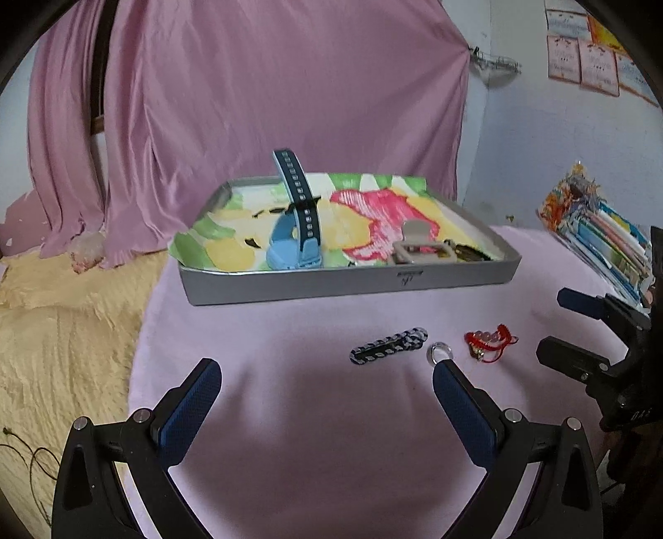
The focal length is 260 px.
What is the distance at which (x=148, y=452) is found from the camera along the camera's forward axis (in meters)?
0.044

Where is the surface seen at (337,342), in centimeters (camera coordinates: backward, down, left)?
(-16.9, 3.6, -0.6)

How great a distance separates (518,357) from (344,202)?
0.298 metres

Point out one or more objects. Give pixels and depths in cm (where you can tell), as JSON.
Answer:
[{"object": "white wall", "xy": [552, 131]}, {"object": "shallow grey metal tray", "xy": [352, 284], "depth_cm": 19.5}]

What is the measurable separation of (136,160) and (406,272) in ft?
2.989

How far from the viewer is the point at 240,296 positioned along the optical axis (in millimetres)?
183

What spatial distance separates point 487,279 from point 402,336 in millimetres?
135

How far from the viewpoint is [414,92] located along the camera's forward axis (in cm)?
79.0

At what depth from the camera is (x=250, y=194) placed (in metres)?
0.347

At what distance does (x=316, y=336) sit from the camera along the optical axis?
0.566 feet

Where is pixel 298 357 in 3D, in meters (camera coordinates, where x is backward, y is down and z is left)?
(-0.158, 0.044, 0.019)

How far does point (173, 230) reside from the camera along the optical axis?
2.019 feet

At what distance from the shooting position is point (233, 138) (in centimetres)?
73.1

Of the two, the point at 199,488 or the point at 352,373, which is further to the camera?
the point at 352,373

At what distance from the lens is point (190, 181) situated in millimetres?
712

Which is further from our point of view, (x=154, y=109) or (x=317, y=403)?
(x=154, y=109)

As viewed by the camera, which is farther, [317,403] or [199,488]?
[317,403]

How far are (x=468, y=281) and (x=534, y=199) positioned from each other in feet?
3.628
